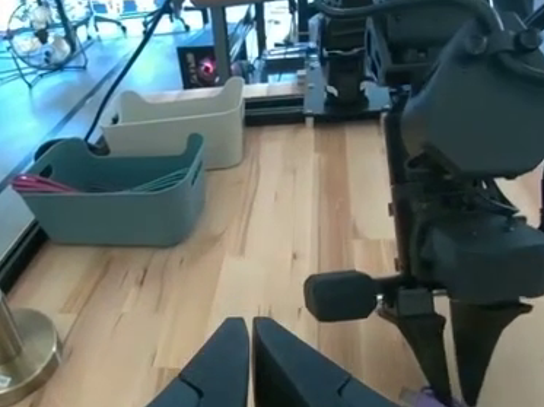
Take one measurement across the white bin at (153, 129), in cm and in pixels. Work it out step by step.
Physical size ≈ 16.3 cm
Edge pixels: (117, 123), (242, 123)
Size in the image = 242 − 117 = 125 px
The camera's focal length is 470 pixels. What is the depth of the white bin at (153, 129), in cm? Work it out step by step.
Depth = focal length × physical size / size in the image = 470 × 16.3 / 125 = 61.3 cm
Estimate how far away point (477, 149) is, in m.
0.228
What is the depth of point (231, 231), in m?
0.545
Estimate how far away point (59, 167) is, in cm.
61.2
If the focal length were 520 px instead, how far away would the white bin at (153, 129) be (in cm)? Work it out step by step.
Depth = focal length × physical size / size in the image = 520 × 16.3 / 125 = 67.8 cm
